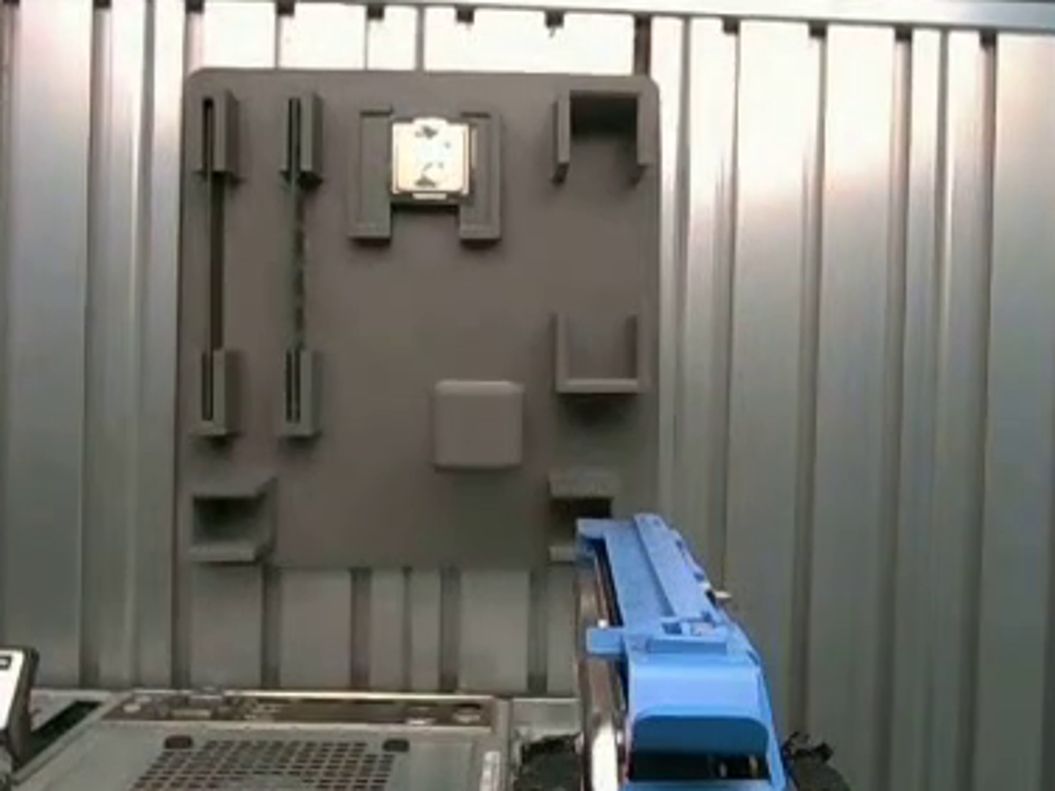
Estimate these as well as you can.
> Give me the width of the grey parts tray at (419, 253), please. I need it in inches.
About 8.1 inches.
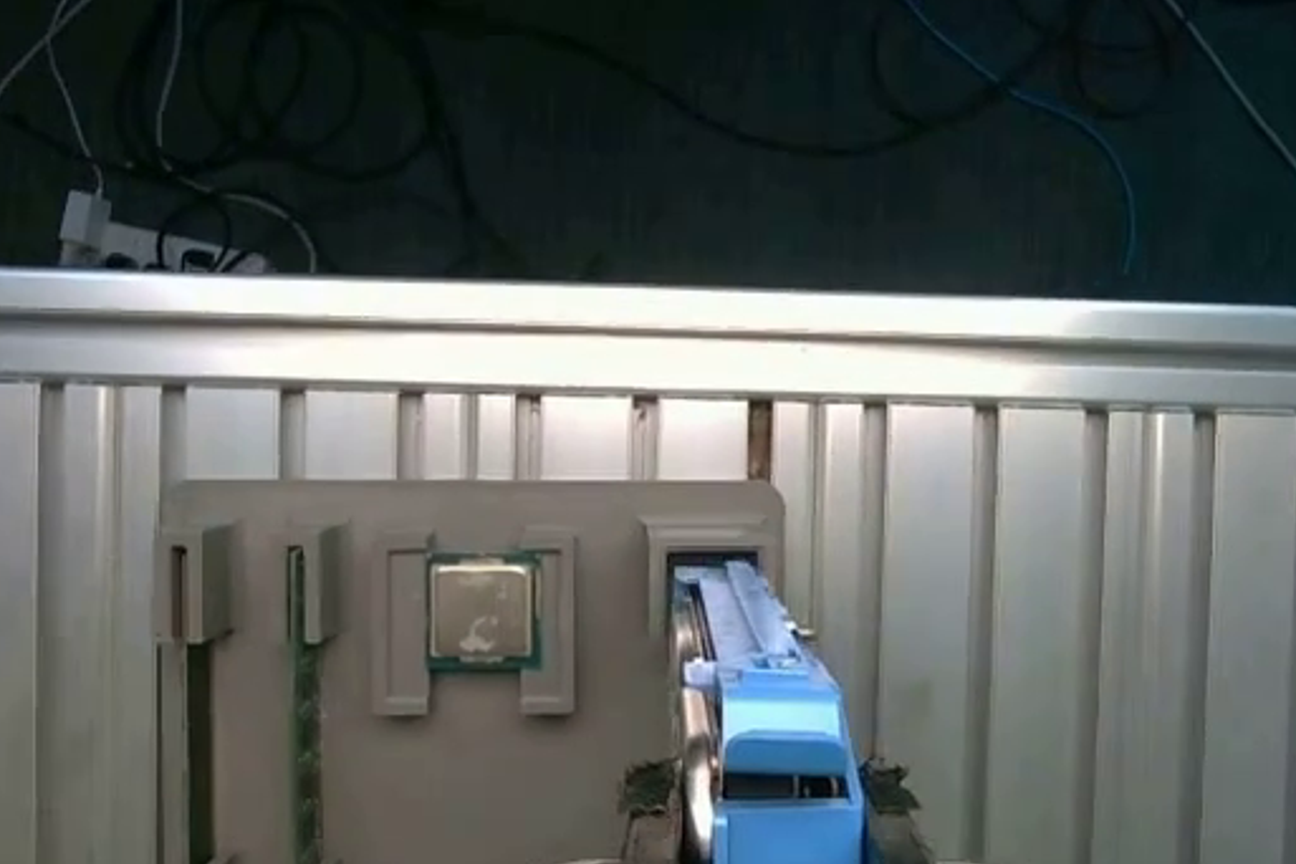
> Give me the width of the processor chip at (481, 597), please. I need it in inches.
About 1.3 inches.
